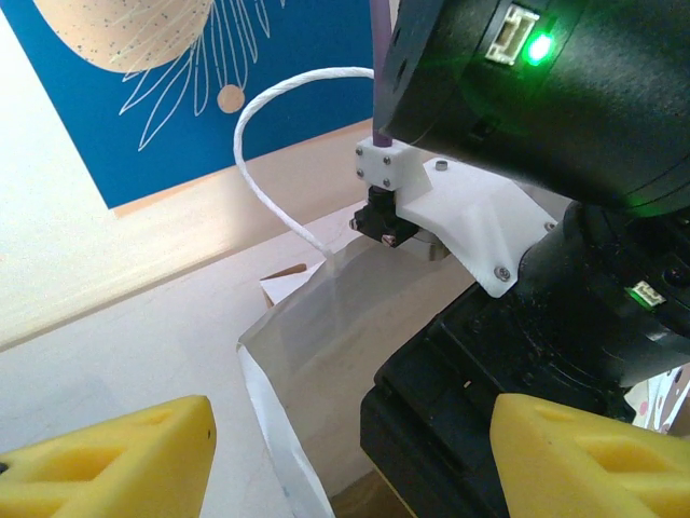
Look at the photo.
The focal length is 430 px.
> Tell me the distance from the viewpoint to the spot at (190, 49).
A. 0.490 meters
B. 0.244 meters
A
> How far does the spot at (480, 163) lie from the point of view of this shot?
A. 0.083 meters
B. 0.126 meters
A
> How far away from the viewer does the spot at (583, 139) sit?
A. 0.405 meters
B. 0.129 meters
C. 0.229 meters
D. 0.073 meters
D
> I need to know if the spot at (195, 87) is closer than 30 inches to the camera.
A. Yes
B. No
A
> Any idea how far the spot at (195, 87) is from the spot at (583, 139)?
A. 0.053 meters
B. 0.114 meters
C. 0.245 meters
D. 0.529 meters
D
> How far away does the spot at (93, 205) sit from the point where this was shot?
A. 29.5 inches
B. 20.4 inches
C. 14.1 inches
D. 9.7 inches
B
